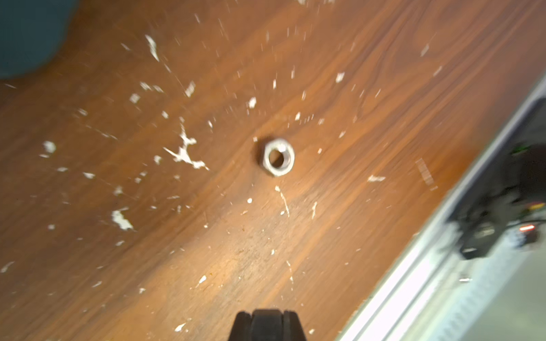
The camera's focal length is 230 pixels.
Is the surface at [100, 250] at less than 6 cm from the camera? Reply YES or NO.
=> NO
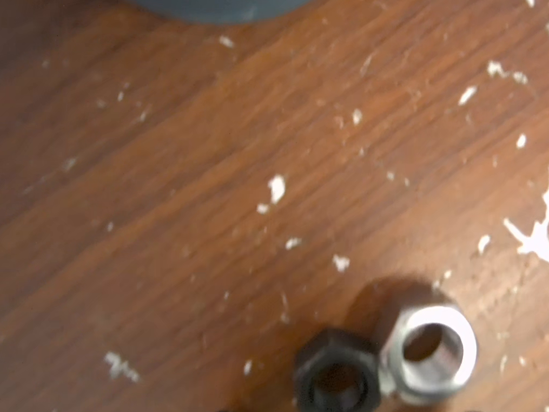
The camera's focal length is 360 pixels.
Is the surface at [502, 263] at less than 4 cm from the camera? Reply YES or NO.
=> NO
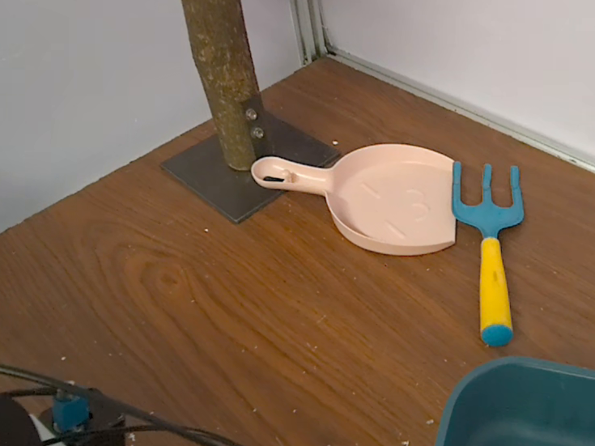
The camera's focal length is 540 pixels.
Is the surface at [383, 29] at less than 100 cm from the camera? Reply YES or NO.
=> YES
